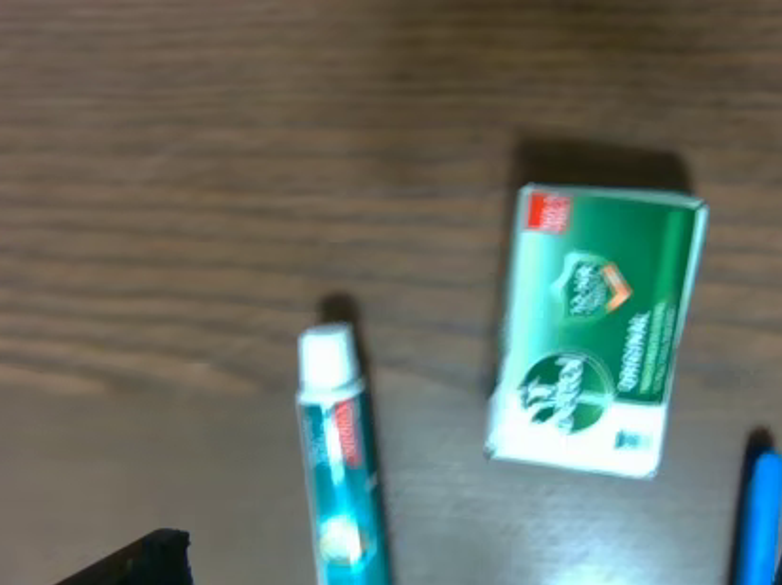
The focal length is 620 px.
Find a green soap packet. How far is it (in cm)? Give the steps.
Pixel: (608, 243)
Edge pixels: (578, 467), (614, 189)
Size in pixels = √((614 - 578)² + (467 - 189)²) = 280 px
Physical size ≈ 8.6 cm
Depth = focal length · physical size / size in pixels = 620 · 8.6 / 280 = 19.0 cm
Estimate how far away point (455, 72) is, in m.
0.203
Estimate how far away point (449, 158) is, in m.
0.209
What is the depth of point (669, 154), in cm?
20.2
